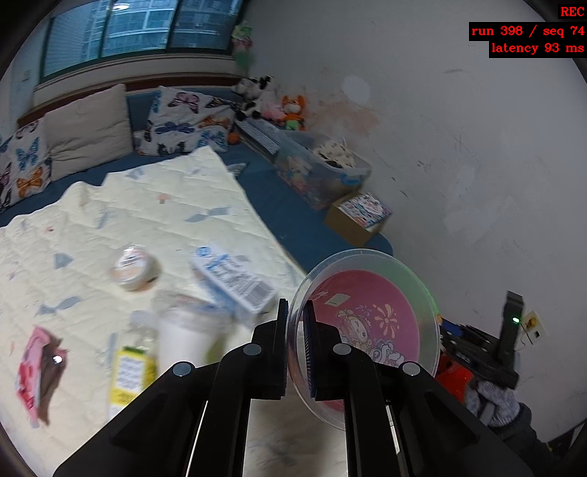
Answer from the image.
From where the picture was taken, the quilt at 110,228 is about 12 inches away.
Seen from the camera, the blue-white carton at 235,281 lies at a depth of 10 inches.
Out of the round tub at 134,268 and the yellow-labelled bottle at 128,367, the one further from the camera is the round tub.
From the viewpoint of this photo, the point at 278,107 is 50 inches away.
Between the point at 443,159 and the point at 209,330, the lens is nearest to the point at 209,330.
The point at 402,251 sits 40 inches from the camera.
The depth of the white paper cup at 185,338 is 7 inches.
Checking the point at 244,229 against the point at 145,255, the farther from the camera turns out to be the point at 244,229.
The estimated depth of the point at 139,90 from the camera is 39 inches.
